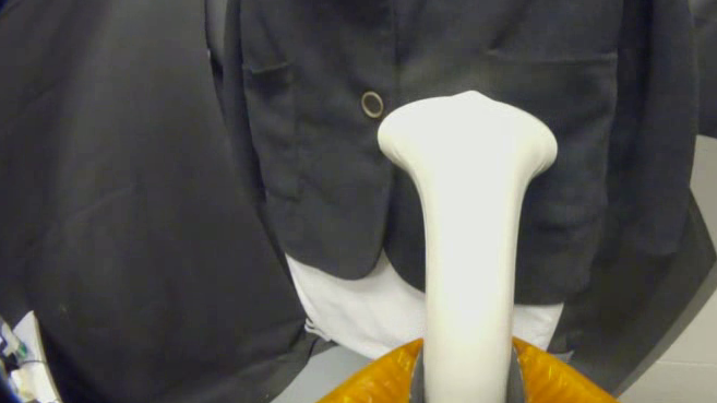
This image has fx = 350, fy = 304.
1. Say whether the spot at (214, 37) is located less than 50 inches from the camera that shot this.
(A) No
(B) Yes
(B) Yes
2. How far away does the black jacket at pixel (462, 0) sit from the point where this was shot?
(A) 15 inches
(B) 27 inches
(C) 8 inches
(C) 8 inches
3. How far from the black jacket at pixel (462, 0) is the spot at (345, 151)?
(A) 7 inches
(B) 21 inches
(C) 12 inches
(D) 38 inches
(A) 7 inches
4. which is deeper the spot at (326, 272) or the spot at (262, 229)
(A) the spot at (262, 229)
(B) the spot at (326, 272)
(A) the spot at (262, 229)
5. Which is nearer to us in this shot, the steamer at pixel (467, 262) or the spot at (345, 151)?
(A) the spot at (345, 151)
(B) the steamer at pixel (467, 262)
(B) the steamer at pixel (467, 262)
